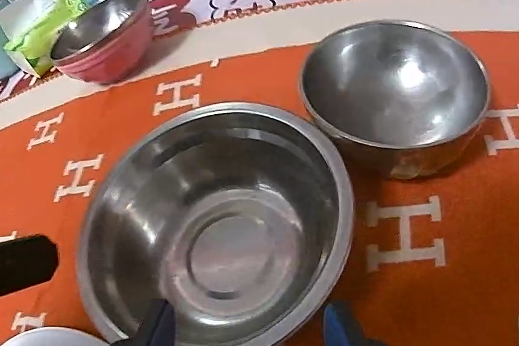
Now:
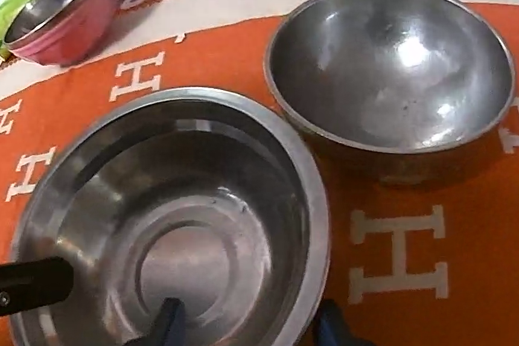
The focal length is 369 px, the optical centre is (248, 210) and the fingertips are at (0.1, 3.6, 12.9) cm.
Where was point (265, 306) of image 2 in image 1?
[296, 276]
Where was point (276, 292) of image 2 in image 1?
[306, 265]
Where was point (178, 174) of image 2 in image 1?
[222, 174]
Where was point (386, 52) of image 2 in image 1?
[392, 75]
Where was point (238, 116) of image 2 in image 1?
[277, 125]
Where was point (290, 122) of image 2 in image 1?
[321, 130]
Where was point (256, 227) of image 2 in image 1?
[292, 215]
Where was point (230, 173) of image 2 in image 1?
[268, 172]
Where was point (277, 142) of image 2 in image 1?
[311, 145]
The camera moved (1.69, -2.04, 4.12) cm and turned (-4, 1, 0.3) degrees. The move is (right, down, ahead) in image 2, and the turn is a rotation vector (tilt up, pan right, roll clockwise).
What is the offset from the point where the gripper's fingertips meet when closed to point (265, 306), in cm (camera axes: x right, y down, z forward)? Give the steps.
Match in image 1: (296, 276)
Lens distortion: small
With the camera's turn undone = (296, 276) rotated by (4, -1, -0.3) degrees = (289, 249)
Parallax in y = 249 - 306 = -57 px
Pixels from centre = 249 - 210 = 39 px
Depth = (focal length × move down - pixels from centre × move ahead) / parallax = (369 × (-2.04) - 39 × 4.12) / (-57) = (-752.76 - 160.68) / (-57) = -913.44 / (-57) = 16.0 cm
Right of the camera = (x - centre x) × depth / focal length = (265 - 248) × 16.0 / 369 = 0.7 cm
Down from the camera = (y - centre y) × depth / focal length = (306 - 210) × 16.0 / 369 = 4.2 cm
Offset = (right, down, depth) - fingertips = (0.7, 4.2, 16.0) - (0.1, 3.6, 12.9) = (0.6, 0.6, 3.1) cm
Between the fingers? no
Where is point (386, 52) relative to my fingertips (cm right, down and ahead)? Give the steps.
Match in image 1: (392, 75)
Lens distortion: too large to triangulate
Depth ≈ 16.4 cm
Right of the camera ≈ 6.9 cm
Down from the camera ≈ -7.9 cm
Offset = (right, down, depth) - fingertips = (6.9, -7.9, 16.4) - (0.1, 3.6, 12.9) = (6.8, -11.5, 3.5) cm
Between the fingers? no
